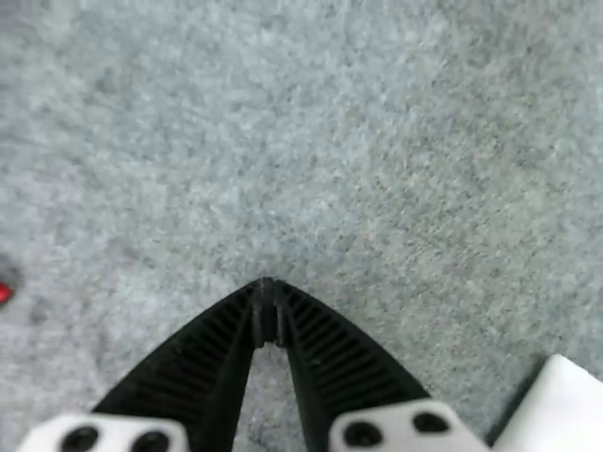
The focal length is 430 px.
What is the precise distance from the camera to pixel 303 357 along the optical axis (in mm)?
95

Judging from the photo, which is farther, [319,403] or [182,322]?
[182,322]

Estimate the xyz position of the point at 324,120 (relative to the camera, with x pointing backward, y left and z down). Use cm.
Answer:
(-11.3, -0.9, -2.6)

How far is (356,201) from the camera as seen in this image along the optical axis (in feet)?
0.39

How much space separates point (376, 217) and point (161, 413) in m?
0.07

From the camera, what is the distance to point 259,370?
126 mm

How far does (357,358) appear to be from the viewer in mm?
93

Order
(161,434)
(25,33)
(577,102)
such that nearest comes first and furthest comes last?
(161,434) → (25,33) → (577,102)

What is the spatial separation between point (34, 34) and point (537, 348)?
0.17 meters

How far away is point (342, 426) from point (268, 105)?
75 millimetres

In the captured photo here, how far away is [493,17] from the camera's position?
11.4 centimetres

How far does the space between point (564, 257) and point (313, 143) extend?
0.09 m

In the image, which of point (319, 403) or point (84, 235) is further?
point (84, 235)

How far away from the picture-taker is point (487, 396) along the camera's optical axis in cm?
14.1

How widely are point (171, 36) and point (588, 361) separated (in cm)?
16.4

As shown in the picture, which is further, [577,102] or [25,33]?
[577,102]

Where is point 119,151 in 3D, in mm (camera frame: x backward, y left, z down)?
(-106, 42, -17)

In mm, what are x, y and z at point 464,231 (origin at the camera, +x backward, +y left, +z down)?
(-127, -52, 3)

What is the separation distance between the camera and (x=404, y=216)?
12.3cm

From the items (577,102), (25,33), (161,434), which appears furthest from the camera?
(577,102)

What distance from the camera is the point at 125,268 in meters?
0.11

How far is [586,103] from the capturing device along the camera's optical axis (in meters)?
0.12

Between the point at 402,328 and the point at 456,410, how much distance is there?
37mm
